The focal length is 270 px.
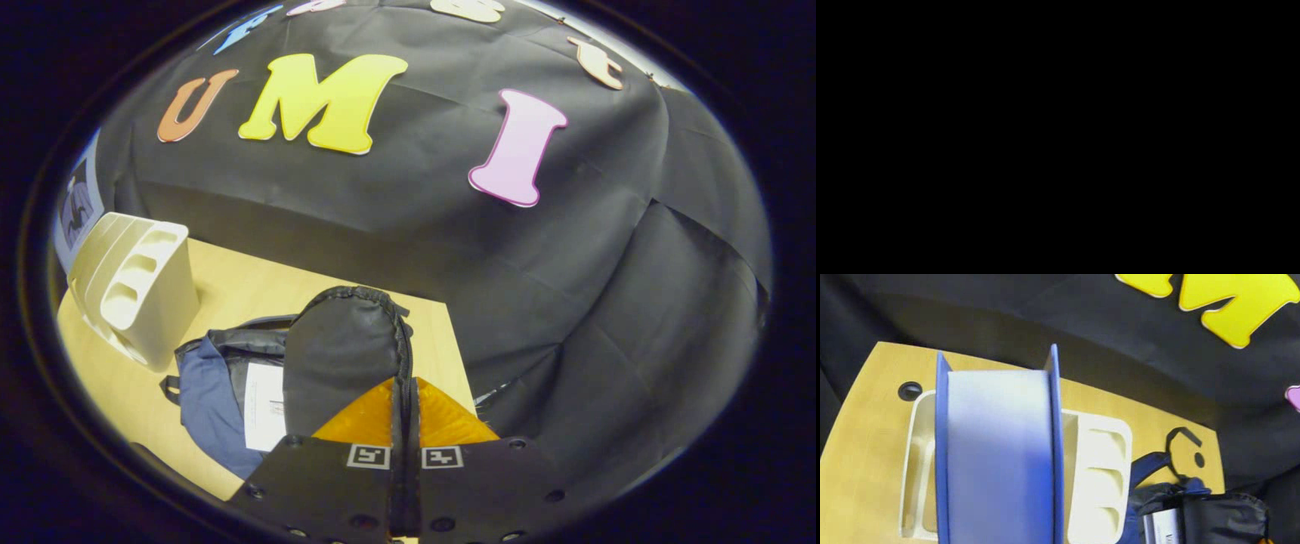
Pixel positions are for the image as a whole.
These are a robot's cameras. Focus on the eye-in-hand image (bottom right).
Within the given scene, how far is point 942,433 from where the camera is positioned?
0.089m

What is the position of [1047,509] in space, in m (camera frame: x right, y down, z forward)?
(-0.003, 0.041, 0.090)

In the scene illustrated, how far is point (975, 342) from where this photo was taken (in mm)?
569

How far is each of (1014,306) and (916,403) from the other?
290mm

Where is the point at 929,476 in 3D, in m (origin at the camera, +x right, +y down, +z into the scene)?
(-0.228, 0.132, 0.414)

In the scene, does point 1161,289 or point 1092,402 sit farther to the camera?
point 1092,402

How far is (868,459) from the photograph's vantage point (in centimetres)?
38.8

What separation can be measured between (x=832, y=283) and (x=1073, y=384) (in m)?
0.643

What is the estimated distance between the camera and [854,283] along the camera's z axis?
366 mm

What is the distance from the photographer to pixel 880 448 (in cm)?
40.9

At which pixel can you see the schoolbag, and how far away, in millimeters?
(1185, 540), 500 millimeters

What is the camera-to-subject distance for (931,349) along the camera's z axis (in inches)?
22.90

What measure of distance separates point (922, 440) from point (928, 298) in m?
0.321

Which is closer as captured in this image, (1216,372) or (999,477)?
(999,477)

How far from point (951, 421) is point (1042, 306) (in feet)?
1.459

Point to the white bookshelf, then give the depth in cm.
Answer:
(1098,485), 39.0 cm

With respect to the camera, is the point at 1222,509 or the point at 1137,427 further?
the point at 1137,427

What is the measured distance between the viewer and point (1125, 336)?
0.532 metres

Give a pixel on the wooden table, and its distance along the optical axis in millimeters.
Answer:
[848,516], 313 millimeters

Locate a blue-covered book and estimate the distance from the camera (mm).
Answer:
[998, 516], 86 mm

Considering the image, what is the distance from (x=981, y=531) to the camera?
8.3 cm
